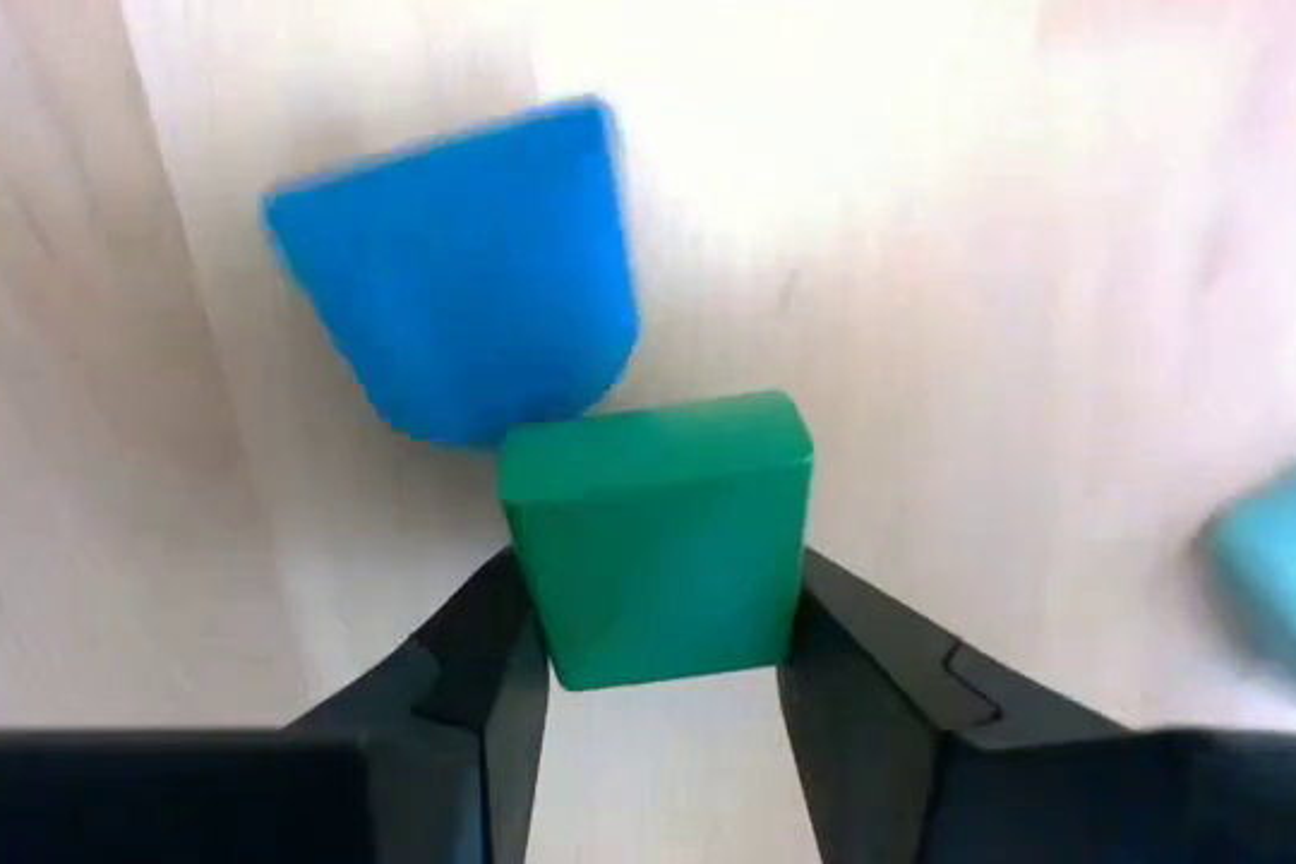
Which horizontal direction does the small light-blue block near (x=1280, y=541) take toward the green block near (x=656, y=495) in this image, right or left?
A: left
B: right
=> A
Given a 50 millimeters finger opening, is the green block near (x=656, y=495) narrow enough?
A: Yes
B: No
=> A
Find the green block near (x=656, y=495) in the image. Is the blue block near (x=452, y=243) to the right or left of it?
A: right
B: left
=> B
